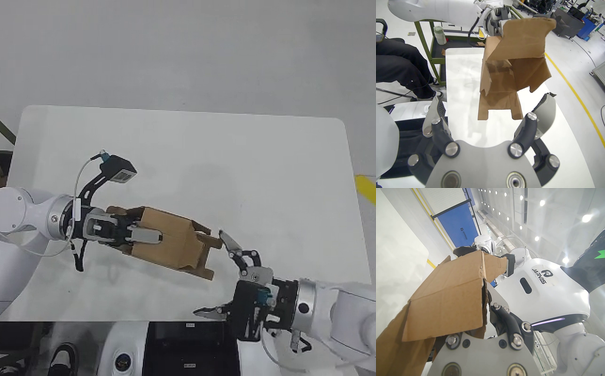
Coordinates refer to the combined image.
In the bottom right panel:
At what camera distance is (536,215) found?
12.913ft

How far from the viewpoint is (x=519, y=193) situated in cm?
388.4

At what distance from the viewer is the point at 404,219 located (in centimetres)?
127.1

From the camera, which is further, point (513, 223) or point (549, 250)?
point (513, 223)

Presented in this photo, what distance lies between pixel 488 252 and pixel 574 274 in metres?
0.323

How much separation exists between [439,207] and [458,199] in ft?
1.852

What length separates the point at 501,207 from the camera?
5273 mm

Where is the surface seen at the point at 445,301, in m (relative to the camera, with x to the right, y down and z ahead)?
(-0.037, 0.017, 0.079)

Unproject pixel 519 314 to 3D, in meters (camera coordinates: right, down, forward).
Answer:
(0.118, 0.109, 0.297)

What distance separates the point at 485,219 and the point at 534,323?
25.227ft

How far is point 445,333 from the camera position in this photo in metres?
0.064

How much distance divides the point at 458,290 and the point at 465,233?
3.215 metres

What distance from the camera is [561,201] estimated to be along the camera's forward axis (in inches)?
108.39

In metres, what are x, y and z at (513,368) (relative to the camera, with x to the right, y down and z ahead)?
(0.016, 0.049, 0.046)

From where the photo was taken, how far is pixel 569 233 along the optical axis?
3141 mm

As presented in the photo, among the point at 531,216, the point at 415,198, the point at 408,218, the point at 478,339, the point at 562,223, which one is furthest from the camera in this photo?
the point at 531,216

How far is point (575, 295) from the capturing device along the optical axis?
24.0 centimetres

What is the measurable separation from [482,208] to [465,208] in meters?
5.352

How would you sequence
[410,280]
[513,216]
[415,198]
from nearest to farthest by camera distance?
1. [410,280]
2. [415,198]
3. [513,216]

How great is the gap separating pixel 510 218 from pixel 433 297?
6.793 meters

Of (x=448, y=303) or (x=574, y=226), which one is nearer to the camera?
(x=448, y=303)

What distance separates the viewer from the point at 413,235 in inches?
18.76

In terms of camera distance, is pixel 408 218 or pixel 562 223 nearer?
pixel 408 218
